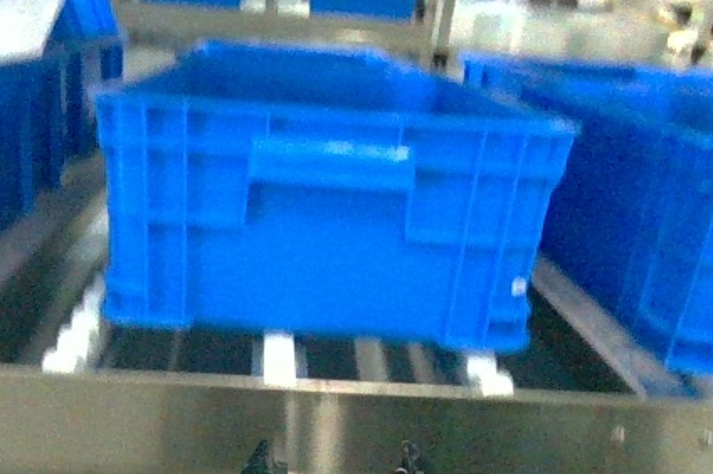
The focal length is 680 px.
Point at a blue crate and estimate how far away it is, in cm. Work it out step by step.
Pixel: (298, 190)
Opposite edges: (107, 178), (543, 210)
Span in the image = √((543 − 107)² + (210 − 178)²) = 437 px
Real span ≈ 29.4 cm
Depth = focal length × real span ÷ span in the image = 680 × 29.4 ÷ 437 = 45.7 cm
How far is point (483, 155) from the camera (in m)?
0.432
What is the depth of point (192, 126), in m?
0.432
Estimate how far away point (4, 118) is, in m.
0.616
